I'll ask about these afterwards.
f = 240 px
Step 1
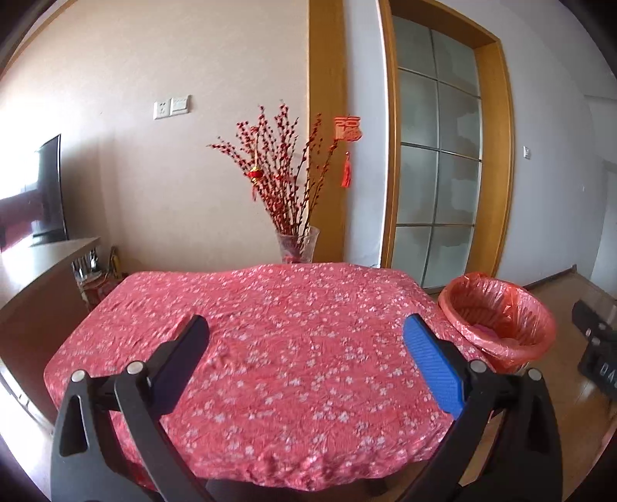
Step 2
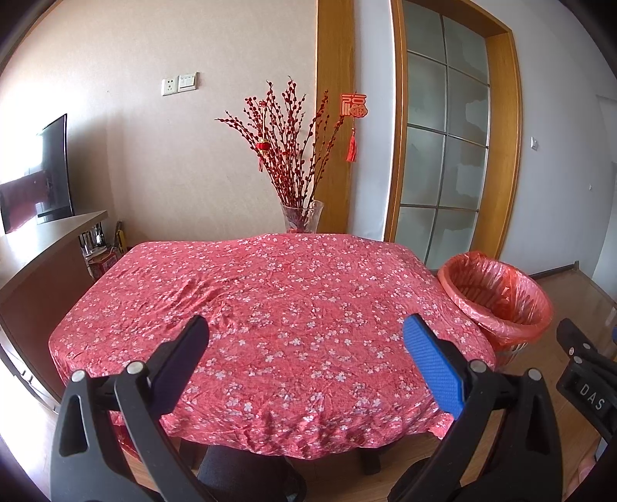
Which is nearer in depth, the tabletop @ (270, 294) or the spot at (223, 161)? The tabletop @ (270, 294)
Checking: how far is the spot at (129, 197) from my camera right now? 916 millimetres
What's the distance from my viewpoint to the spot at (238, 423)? 205 millimetres
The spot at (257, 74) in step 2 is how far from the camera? 770 millimetres
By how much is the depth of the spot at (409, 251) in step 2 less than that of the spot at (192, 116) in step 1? 267 millimetres
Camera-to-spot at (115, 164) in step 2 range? 830 millimetres
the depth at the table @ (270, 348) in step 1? 314 millimetres
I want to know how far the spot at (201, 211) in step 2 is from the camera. 1009 millimetres
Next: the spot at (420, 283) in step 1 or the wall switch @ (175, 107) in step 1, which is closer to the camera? The wall switch @ (175, 107) in step 1
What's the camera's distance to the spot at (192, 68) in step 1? 714 millimetres
